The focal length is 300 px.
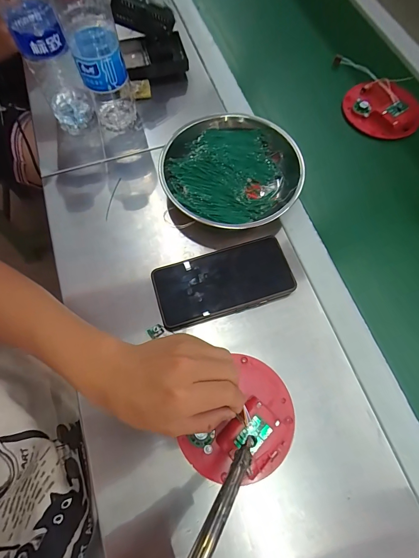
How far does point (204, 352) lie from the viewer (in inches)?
10.68

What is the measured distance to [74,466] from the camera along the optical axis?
35.1 centimetres

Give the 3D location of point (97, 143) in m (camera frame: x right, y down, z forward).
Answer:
(-0.184, -0.222, 0.489)

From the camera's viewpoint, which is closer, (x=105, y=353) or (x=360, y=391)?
(x=105, y=353)

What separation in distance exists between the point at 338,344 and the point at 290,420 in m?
0.10

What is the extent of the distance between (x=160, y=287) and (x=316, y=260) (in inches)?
7.98

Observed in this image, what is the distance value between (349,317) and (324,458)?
0.510 ft

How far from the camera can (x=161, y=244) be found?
0.39m

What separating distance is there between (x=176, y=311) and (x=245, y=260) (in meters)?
0.10

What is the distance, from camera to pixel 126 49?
506mm

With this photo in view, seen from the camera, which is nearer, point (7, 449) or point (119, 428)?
point (7, 449)

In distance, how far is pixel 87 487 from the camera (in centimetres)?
35.6

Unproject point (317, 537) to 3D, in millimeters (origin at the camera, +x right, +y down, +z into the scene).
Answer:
(101, 241, 276)

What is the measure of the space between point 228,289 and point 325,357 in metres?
0.13

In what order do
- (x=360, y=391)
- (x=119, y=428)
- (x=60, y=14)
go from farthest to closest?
(x=119, y=428) → (x=60, y=14) → (x=360, y=391)

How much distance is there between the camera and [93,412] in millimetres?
723

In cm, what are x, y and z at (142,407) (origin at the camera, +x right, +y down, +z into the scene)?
(-5.4, 10.5, 24.2)

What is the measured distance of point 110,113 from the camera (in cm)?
47.8

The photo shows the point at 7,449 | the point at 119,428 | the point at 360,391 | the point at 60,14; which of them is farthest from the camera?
the point at 119,428

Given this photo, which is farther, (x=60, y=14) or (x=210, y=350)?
(x=60, y=14)

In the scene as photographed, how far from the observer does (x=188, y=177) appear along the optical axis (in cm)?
40.1

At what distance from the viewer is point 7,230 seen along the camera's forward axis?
1.04m

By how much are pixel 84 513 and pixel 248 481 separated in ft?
0.66
